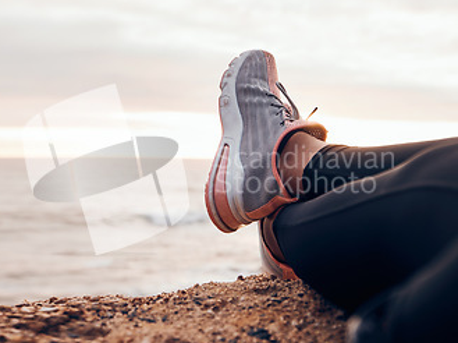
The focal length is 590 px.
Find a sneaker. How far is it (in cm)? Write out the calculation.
Position in the image: (251, 142)
Edge pixels: (238, 227), (265, 52)
Apparent size = √((265 − 238)² + (227 − 52)²) = 177 px
Actual size ≈ 25.1 cm
Depth = focal length × actual size ÷ apparent size = 590 × 25.1 ÷ 177 = 83.7 cm
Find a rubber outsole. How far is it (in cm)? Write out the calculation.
Position in the image: (227, 158)
Edge pixels: (224, 232), (233, 59)
Apparent size = √((233 − 224)² + (232 − 59)²) = 173 px
Actual size ≈ 24.4 cm
Depth = focal length × actual size ÷ apparent size = 590 × 24.4 ÷ 173 = 83.2 cm
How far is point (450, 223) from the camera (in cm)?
49.1
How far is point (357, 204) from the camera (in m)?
0.55
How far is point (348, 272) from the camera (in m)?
0.56
